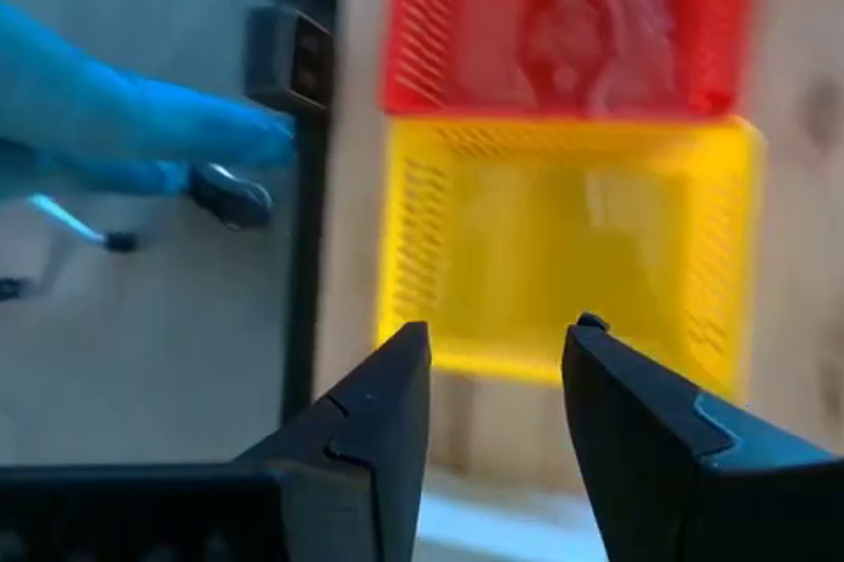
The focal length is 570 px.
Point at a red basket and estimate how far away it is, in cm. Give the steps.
Position in the image: (559, 22)
Opposite edges: (392, 22), (744, 22)
Apparent size = 744 − 392 = 352 px
True size ≈ 16.6 cm
Distance from the camera = focal length × true size ÷ apparent size = 570 × 16.6 ÷ 352 = 26.9 cm
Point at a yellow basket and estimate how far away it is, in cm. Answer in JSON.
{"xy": [559, 219], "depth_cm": 29.0}
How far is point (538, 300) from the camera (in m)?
0.292
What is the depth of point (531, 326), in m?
0.293
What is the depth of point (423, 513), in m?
0.305
